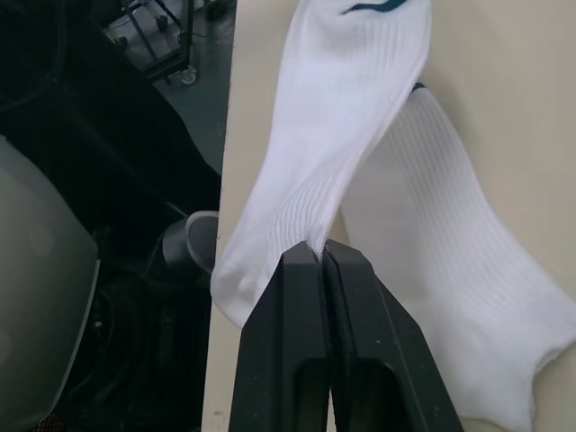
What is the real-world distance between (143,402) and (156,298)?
0.089 meters

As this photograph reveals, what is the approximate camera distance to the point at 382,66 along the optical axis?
0.471 feet

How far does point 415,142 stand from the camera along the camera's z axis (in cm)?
20.1

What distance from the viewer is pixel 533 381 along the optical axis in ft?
0.452

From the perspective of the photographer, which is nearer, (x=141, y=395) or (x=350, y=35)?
(x=350, y=35)

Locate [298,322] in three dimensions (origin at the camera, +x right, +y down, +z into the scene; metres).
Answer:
(0.002, 0.019, 0.062)

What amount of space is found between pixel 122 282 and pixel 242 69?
0.234 m

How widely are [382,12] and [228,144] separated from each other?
6.42 inches

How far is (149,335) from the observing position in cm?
30.1

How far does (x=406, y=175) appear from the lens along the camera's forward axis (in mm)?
196

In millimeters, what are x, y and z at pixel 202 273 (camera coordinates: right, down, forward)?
(-95, 64, 383)

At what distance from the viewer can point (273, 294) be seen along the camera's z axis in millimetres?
69

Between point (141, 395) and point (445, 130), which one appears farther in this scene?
point (141, 395)

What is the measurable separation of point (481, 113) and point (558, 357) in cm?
13.5

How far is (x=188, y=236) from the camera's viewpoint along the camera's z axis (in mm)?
386

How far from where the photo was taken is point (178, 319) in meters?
0.325

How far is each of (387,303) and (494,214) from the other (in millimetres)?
136

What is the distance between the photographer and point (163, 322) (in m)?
0.316

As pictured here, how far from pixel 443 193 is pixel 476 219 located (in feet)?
0.071

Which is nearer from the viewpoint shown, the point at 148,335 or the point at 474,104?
the point at 474,104

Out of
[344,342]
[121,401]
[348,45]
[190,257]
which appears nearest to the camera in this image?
[344,342]

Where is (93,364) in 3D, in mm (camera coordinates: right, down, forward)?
(-148, 113, 262)

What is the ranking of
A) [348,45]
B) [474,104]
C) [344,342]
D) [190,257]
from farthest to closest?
1. [190,257]
2. [474,104]
3. [348,45]
4. [344,342]
